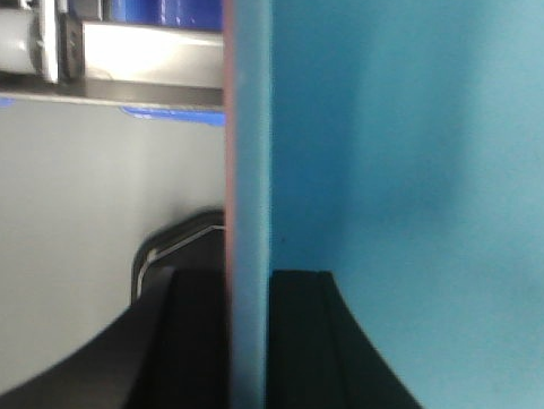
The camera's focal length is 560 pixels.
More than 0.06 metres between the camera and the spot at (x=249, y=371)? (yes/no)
yes
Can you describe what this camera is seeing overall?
The view is split by an upright edge, with a broad smooth blue surface on the right and a plain grey area on the left. A shiny metal bar and some blue parts show at the top left, and a rounded black object sits lower down. The dark gripper reaches in from the bottom, and the picture is rather blurry.
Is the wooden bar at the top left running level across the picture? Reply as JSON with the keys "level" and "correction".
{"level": true, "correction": "The bar looks like shiny metal, not wood."}
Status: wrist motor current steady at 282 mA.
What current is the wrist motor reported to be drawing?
The wrist motor is reported to be drawing 282 mA.
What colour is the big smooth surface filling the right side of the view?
It is light blue, with darker blue shading towards its left side.
